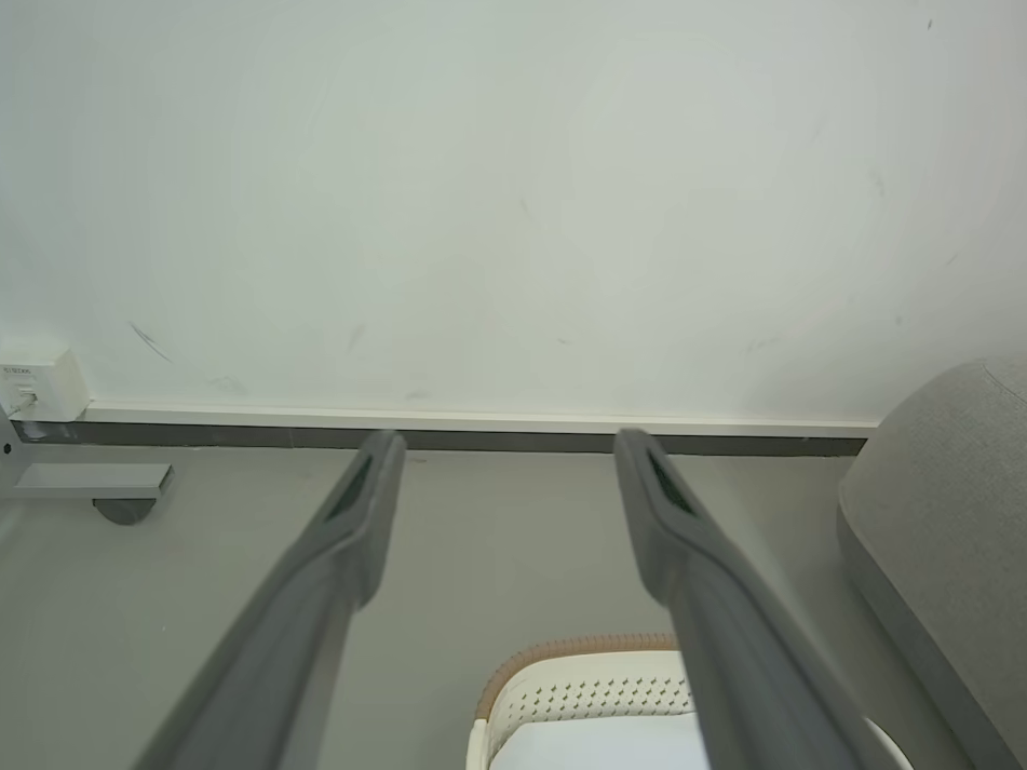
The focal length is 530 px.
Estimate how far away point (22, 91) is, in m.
0.509
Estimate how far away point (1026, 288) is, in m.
0.735
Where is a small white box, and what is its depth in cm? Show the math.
Pixel: (32, 368)
Edges: (20, 342), (54, 420)
Apparent size = sqrt((54 - 20)^2 + (420 - 342)^2) = 85 px
Real size ≈ 10.8 cm
Depth = focal length * real size / apparent size = 530 * 10.8 / 85 = 67.3 cm
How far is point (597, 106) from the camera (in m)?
0.564
